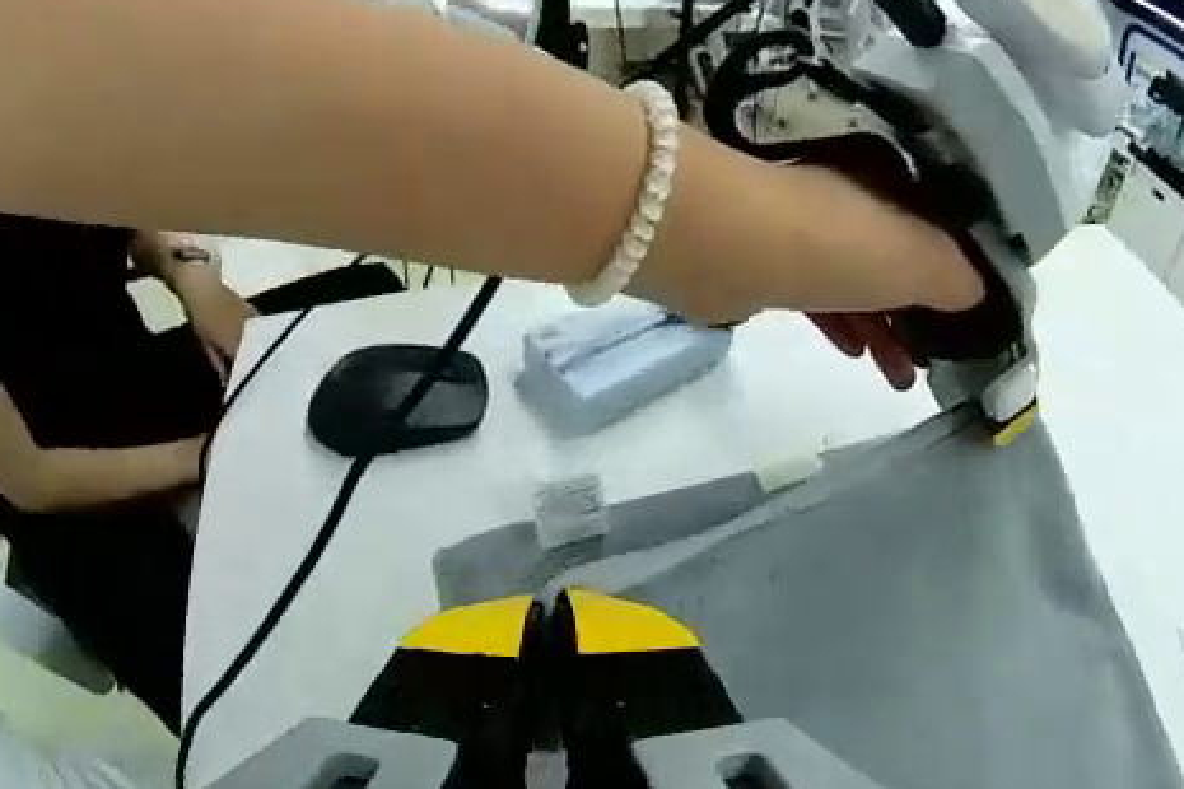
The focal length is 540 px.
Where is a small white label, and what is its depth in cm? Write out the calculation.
Pixel: (571, 507)
Endpoints: (535, 521), (603, 502)
Apparent span = √((603 - 535)² + (521 - 502)²) = 71 px
Actual span ≈ 3.0 cm
Distance from the camera = focal length × actual span / apparent span = 540 × 3.0 / 71 = 22.8 cm
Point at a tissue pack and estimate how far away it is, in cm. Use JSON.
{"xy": [620, 360], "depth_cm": 27.8}
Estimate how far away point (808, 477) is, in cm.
25.1
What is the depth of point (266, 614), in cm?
20.6
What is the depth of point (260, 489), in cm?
25.7
